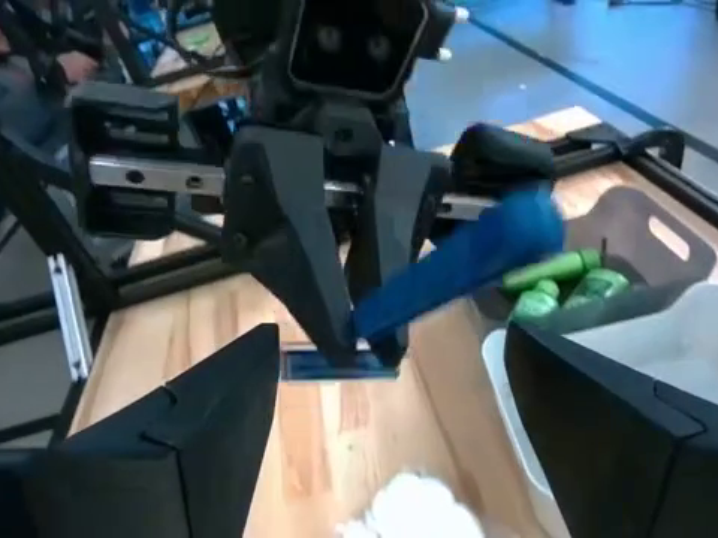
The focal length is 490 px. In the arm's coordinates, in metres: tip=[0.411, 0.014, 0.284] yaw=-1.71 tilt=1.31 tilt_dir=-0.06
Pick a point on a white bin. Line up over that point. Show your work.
White bin: at (706, 345)
Spot straight below the gripper: (404, 349)
Offset right in the picture ≈ 0.202 m
Offset up in the picture ≈ 0.199 m
Picture right, in the arm's axes = (cos(yaw), sin(yaw)) = (cos(-1.71), sin(-1.71)) = (-0.139, -0.990)
Picture up, in the arm's axes = (-sin(yaw), cos(yaw)) = (0.990, -0.139)
Move = offset right * picture right + offset up * picture up = 0.202 * (-0.139, -0.990) + 0.199 * (0.990, -0.139) = (0.169, -0.228) m
Target = tip + move = (0.411, 0.014) + (0.169, -0.228) = (0.580, -0.214) m
Length of the move = sqrt(0.169^2 + (-0.228)^2) = 0.284 m
Lined up to begin with (within 0.02 m)? 0.284 >= 0.02, so no
